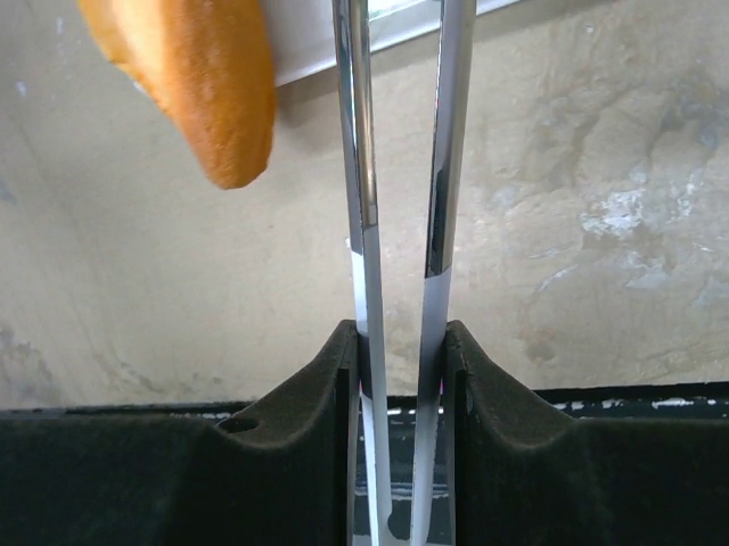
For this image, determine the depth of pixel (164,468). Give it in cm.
approximately 3.4 cm
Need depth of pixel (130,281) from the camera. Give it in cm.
approximately 33.6 cm
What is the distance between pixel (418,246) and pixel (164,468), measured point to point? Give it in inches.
approximately 8.1 in
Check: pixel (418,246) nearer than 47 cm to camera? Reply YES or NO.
YES
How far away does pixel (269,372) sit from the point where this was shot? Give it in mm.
approximately 323 mm
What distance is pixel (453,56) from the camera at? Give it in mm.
approximately 124 mm
